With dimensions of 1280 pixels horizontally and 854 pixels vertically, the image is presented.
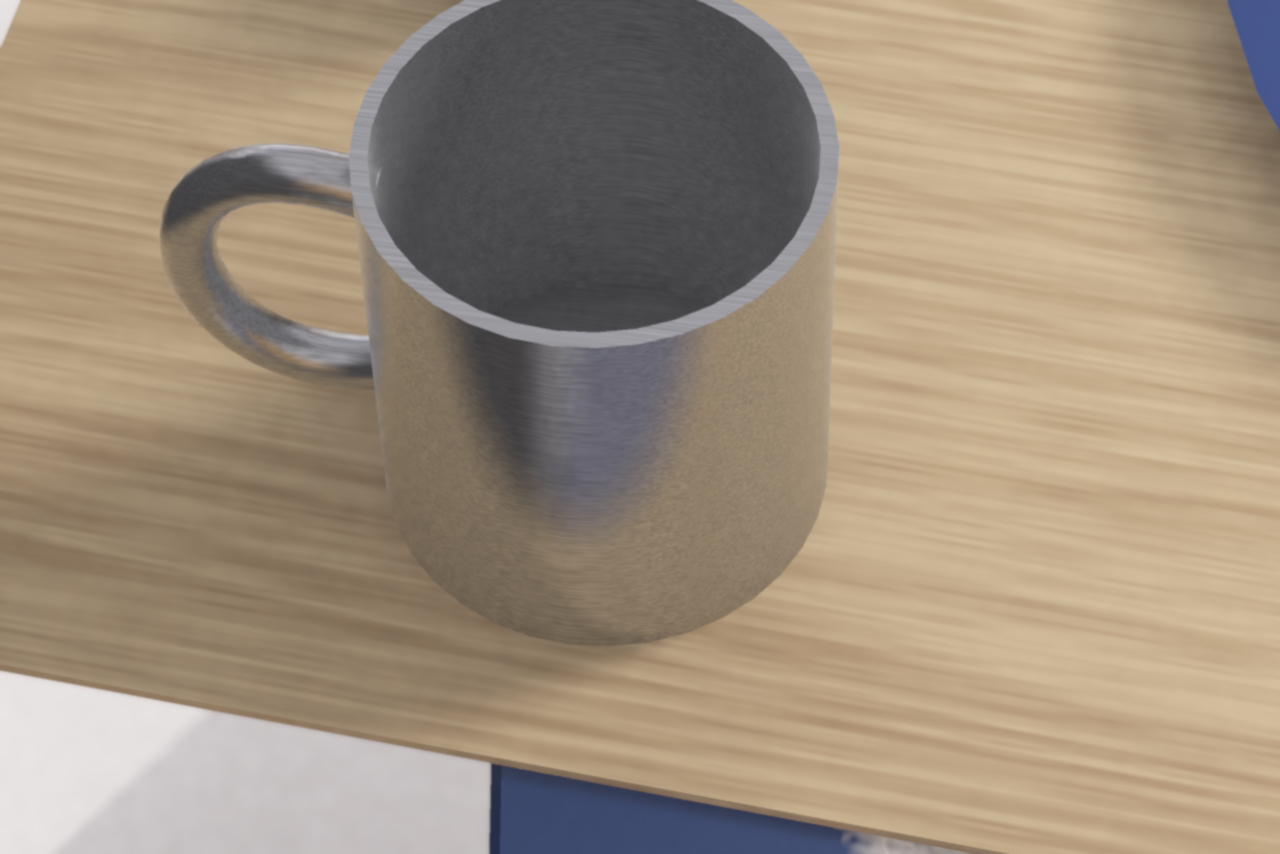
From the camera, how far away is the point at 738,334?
2.090 feet

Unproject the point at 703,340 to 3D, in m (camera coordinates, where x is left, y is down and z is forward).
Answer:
(-0.010, -0.014, 0.633)

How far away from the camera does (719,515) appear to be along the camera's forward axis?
674 mm

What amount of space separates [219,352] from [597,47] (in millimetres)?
100

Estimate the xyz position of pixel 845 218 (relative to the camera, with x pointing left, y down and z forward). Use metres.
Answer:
(-0.038, -0.039, 0.752)

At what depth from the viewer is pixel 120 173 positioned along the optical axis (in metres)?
0.761

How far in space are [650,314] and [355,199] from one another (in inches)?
4.01

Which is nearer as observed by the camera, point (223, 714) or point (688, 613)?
point (688, 613)

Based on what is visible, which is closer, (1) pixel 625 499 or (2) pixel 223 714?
(1) pixel 625 499

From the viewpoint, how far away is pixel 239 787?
5.658ft

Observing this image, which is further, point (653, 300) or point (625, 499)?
point (653, 300)

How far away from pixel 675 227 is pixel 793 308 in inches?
3.12

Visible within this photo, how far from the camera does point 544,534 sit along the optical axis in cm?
67.2

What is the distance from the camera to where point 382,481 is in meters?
0.718

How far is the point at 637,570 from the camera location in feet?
2.228

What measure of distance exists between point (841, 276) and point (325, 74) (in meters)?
0.110

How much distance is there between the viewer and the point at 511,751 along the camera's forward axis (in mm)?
685

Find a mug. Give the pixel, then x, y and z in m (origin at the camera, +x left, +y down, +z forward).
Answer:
(573, 231), at (0.012, -0.035, 0.725)
